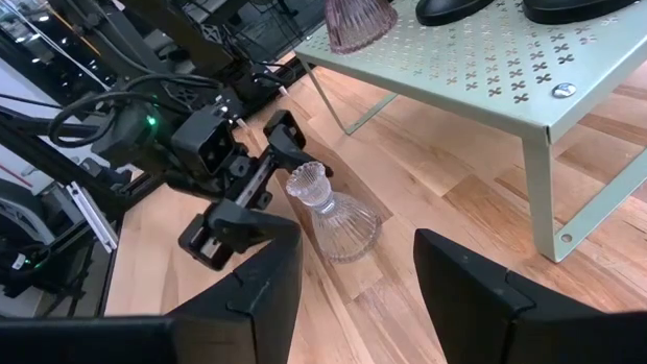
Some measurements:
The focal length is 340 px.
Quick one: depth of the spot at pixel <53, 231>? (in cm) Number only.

197.2

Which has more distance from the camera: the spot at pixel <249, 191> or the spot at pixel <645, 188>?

spot at pixel <249, 191>

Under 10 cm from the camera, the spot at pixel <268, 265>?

yes

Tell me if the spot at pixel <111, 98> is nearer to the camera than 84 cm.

yes

